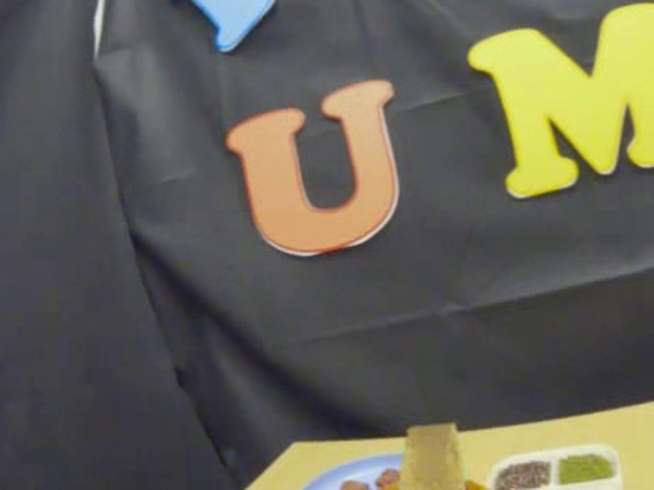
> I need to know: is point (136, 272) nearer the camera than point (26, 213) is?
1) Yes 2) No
2
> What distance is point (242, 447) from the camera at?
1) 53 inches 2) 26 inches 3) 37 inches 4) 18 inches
3
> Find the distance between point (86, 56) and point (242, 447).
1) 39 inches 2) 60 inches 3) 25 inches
1
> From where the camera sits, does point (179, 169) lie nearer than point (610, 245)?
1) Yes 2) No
2
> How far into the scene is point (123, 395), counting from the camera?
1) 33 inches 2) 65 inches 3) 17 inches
1
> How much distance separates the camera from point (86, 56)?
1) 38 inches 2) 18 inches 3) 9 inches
1
